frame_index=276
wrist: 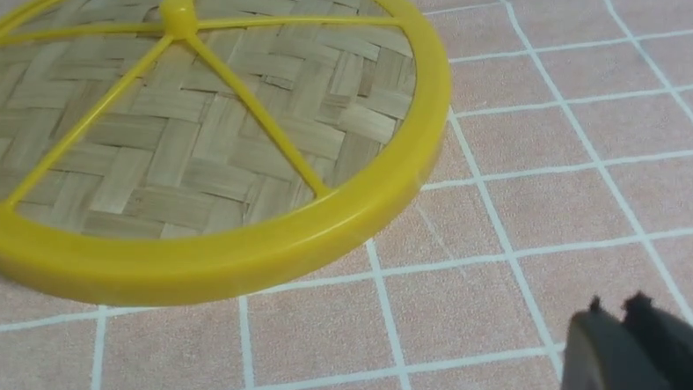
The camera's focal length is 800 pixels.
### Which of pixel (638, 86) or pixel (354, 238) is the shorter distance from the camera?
pixel (354, 238)

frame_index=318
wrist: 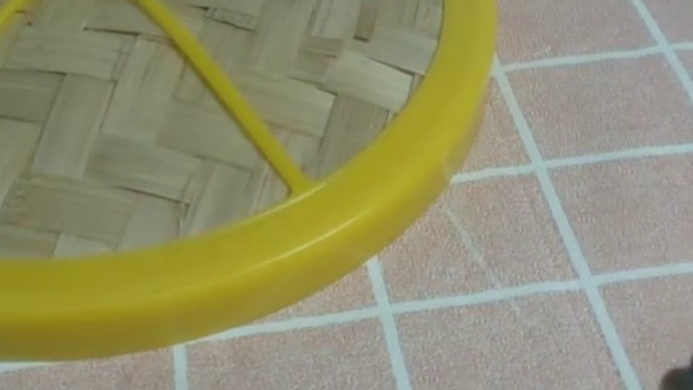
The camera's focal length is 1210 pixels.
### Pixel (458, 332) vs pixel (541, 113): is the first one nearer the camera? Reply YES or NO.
YES.

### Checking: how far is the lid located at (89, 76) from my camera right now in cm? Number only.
31.3

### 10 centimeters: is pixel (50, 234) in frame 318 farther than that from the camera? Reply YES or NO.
YES.

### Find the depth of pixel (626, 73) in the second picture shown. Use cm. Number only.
34.9

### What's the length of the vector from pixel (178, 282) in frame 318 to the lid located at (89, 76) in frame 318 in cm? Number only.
7.1

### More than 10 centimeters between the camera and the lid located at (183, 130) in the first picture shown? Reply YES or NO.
YES.

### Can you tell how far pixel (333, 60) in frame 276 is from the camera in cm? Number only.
34.1

